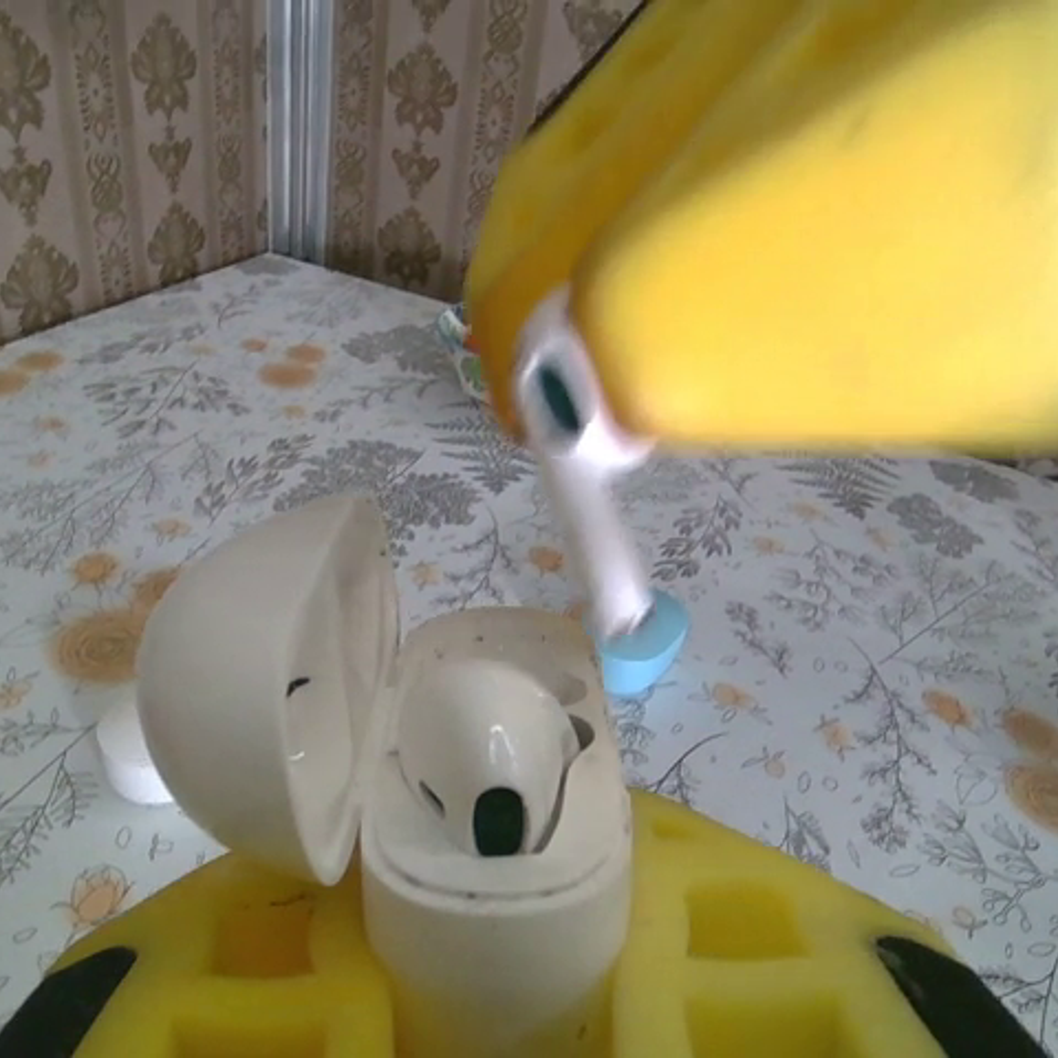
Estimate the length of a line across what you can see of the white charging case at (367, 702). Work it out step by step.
Physical span: about 4.3 cm
Edges: (219, 546), (613, 963)
Span in the image = sqrt((613 - 219)^2 + (963 - 546)^2) = 574 px
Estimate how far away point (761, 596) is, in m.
0.452
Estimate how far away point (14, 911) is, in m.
0.261
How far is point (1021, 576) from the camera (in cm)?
50.1
